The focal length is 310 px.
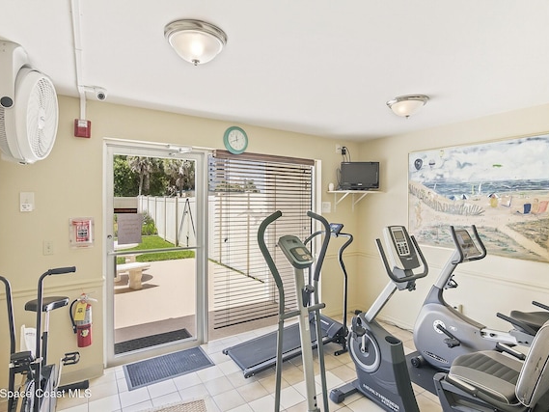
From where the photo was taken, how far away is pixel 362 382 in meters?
2.49

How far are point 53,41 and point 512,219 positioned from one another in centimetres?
376

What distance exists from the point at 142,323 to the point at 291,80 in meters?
2.75

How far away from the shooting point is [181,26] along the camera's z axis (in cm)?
150

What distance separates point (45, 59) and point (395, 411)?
3277 millimetres

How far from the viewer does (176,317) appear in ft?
11.0

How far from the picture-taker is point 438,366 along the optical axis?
9.07 ft

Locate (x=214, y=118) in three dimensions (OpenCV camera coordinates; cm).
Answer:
(-62, -91, 317)

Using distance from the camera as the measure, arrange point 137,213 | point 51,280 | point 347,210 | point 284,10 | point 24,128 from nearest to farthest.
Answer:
point 284,10 → point 24,128 → point 51,280 → point 137,213 → point 347,210

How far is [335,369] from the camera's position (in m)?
2.90

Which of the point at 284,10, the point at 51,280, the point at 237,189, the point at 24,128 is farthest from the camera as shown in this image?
the point at 237,189

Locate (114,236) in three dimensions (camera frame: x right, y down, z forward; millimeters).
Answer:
(-1492, 287, 2835)

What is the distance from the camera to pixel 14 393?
5.53 feet

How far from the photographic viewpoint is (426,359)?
9.32ft

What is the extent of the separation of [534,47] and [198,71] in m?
1.98

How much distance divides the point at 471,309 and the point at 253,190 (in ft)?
8.56

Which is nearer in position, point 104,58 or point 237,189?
point 104,58

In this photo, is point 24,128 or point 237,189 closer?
point 24,128

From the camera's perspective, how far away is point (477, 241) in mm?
2888

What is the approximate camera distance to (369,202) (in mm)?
4267

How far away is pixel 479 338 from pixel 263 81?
8.53ft

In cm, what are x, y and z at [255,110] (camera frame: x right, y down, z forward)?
(-19, -90, 291)
